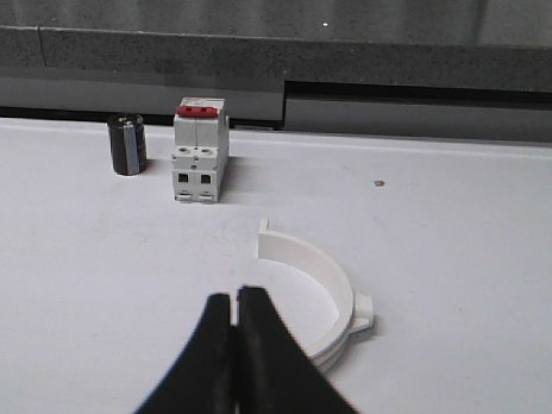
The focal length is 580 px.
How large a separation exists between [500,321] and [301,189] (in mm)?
183

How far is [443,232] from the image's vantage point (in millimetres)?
440

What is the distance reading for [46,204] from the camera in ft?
1.487

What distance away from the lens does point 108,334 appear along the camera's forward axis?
0.341 metres

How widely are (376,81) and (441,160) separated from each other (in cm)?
9.1

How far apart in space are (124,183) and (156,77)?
127 mm

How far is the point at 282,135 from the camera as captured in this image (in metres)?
0.567

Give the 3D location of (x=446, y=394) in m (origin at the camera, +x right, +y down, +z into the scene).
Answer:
(0.088, 0.096, 0.319)

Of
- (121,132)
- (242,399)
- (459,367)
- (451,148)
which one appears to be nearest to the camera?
(242,399)

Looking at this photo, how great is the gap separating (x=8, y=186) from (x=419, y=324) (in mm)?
337

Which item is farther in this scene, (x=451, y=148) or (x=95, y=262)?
(x=451, y=148)

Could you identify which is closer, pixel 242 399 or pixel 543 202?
pixel 242 399

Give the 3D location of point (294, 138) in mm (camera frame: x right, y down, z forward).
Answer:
(18, -66, 560)

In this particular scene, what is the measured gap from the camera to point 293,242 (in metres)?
0.394

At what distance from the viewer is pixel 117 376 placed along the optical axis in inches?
12.48

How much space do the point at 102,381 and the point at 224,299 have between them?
235 mm

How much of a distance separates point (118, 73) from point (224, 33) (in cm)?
11.4

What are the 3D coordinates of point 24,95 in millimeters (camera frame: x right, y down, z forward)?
(-255, -113, 576)

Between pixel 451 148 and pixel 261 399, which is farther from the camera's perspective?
pixel 451 148

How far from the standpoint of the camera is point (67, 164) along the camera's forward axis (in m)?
0.506

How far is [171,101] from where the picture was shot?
0.568m

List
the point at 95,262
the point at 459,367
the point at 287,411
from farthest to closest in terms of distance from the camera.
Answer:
the point at 95,262
the point at 459,367
the point at 287,411

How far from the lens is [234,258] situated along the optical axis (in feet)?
1.332
